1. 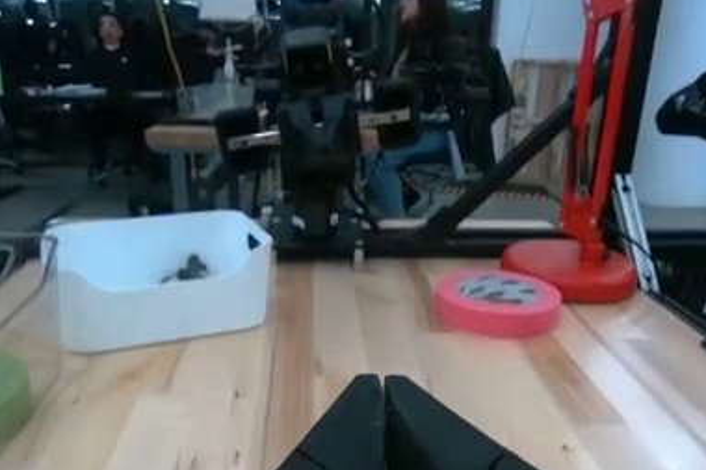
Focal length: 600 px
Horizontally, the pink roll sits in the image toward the right.
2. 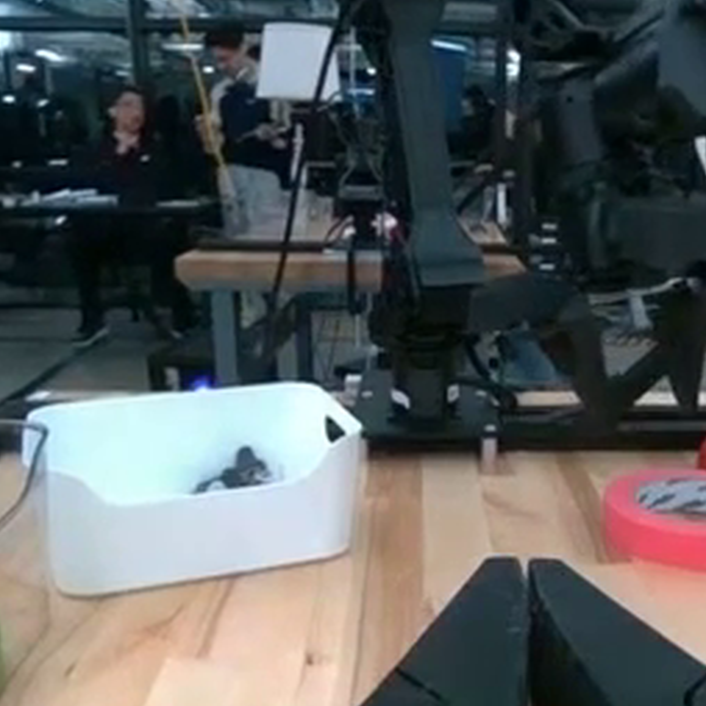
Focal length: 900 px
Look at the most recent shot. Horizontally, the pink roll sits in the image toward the right.
